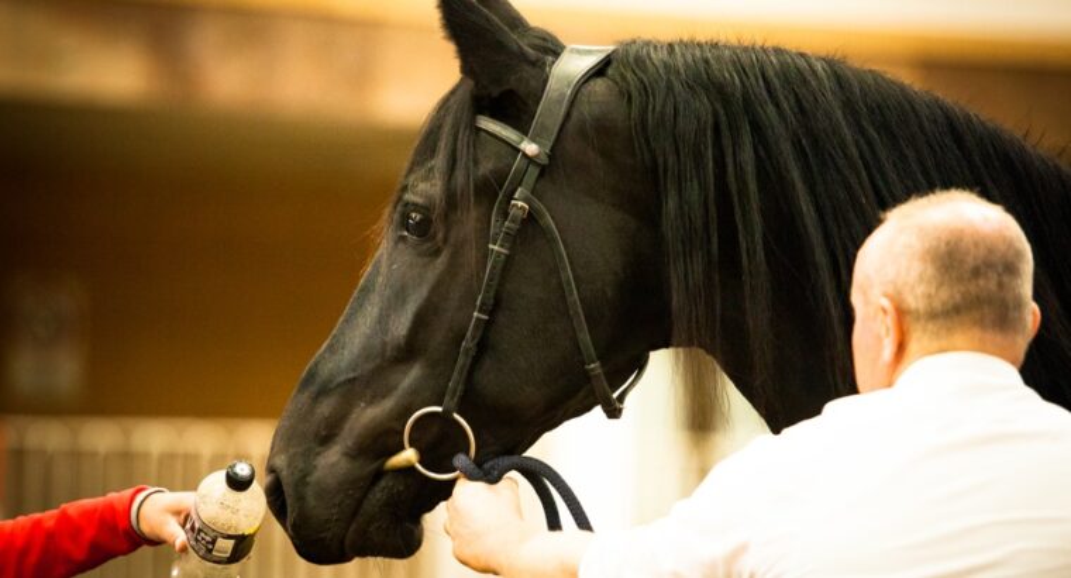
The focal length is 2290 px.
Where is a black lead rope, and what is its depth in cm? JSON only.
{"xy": [534, 478], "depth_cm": 254.0}
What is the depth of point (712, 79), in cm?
248.0
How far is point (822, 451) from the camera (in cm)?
202.4
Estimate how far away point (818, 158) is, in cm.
244.8
